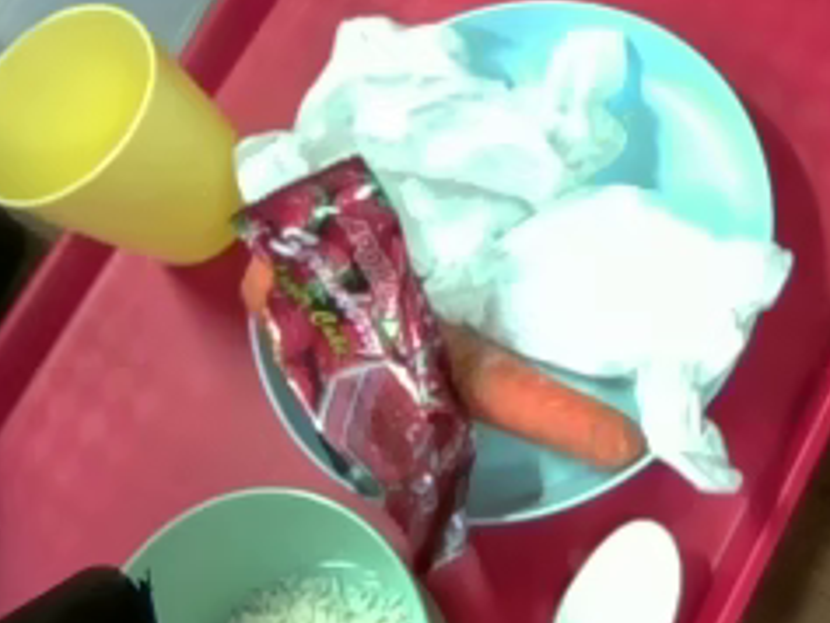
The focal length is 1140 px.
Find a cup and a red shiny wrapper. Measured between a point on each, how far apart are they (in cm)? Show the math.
Cup: at (131, 173), depth ≈ 37.1 cm
Red shiny wrapper: at (351, 320), depth ≈ 35.1 cm
Offset across the image ≈ 8.9 cm
Depth offset = 37.1 − 35.1 = 2.0 cm
Distance = √(offset across the image² + depth offset²) = √(8.9² + 2.0²) = 9.1 cm
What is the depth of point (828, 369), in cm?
34.2
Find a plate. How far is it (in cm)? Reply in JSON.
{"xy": [691, 159], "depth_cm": 38.3}
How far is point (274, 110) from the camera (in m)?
0.456
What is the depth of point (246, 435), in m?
0.402
